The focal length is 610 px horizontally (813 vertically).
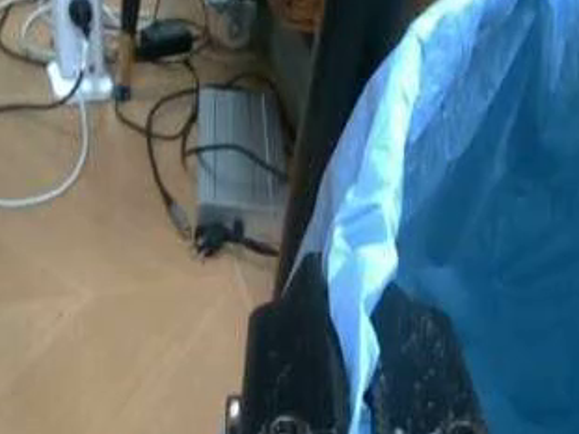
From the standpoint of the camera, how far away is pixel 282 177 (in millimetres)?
919

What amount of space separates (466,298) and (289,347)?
0.123 m

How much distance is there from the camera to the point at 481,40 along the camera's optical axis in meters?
0.155

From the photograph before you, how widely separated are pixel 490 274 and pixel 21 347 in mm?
629

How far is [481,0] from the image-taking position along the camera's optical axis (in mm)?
146

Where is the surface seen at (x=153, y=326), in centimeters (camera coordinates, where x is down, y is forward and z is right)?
(10.5, 75.4, -17.1)

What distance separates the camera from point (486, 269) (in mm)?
209

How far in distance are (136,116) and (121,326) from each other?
1.263 feet

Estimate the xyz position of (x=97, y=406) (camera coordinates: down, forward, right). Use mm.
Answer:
(161, 663, -215)

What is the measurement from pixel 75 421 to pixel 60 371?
0.198 feet

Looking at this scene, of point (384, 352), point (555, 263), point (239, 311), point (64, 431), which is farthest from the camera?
point (239, 311)

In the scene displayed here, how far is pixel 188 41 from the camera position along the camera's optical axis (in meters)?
1.222

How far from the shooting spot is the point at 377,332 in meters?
0.110

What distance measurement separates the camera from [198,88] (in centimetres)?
114.1

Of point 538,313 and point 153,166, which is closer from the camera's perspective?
point 538,313

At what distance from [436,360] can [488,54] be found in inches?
3.09

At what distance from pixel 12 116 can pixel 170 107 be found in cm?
25.9

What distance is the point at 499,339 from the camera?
0.225 m

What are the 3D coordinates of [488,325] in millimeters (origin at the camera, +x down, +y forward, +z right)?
(31, 222, 75)

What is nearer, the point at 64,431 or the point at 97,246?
the point at 64,431

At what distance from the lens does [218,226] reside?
33.95 inches

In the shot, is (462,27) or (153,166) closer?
(462,27)

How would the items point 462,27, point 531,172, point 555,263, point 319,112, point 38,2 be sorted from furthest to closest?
point 38,2
point 319,112
point 555,263
point 531,172
point 462,27
